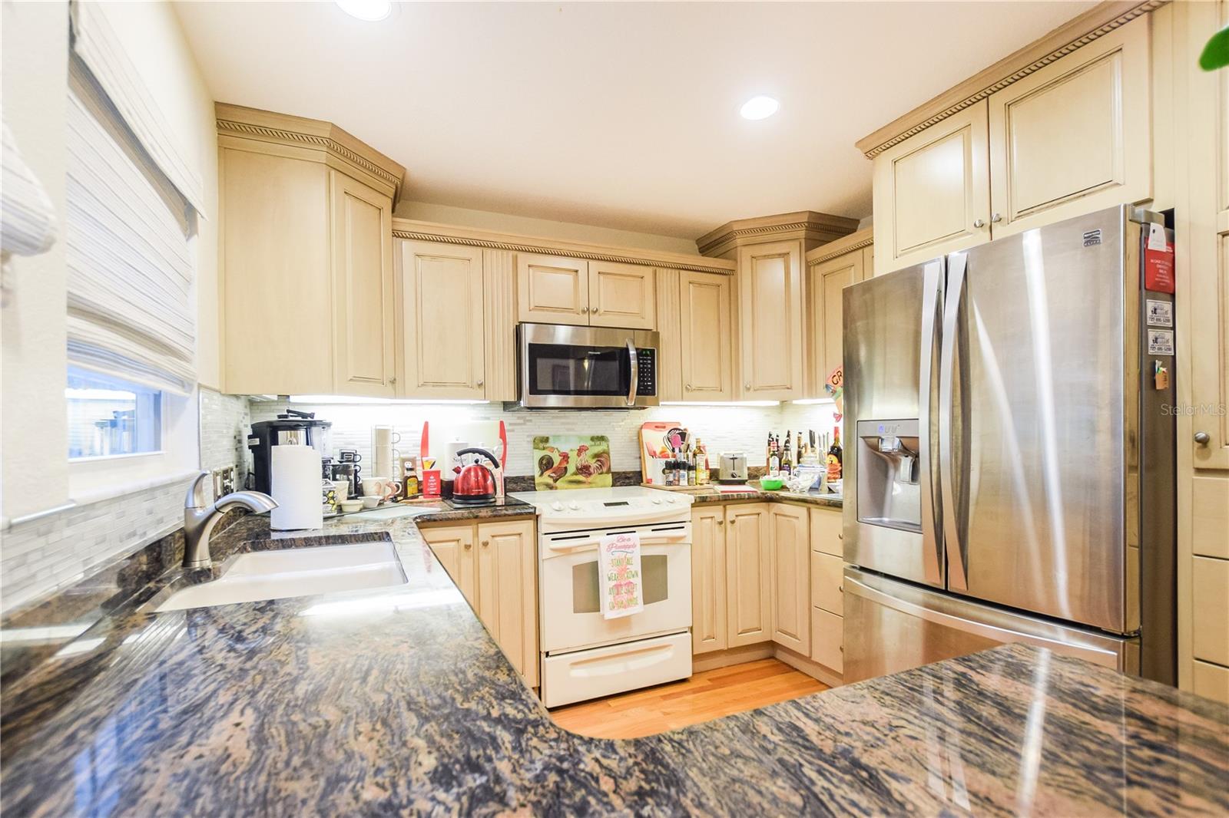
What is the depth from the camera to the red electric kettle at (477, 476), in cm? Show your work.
Edges: (477, 447), (477, 504)
Real size parallel to the image plane ~ 28.0 cm
Size in pixels = 504 - 447 = 57 px
Focal length ~ 540 px
Distance = focal length * real size / size in pixels = 540 * 28.0 / 57 = 265.3 cm
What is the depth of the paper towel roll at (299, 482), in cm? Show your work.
Edges: (296, 445), (296, 531)
Real size parallel to the image plane ~ 29.7 cm
Size in pixels = 531 - 445 = 86 px
Distance = focal length * real size / size in pixels = 540 * 29.7 / 86 = 186.5 cm
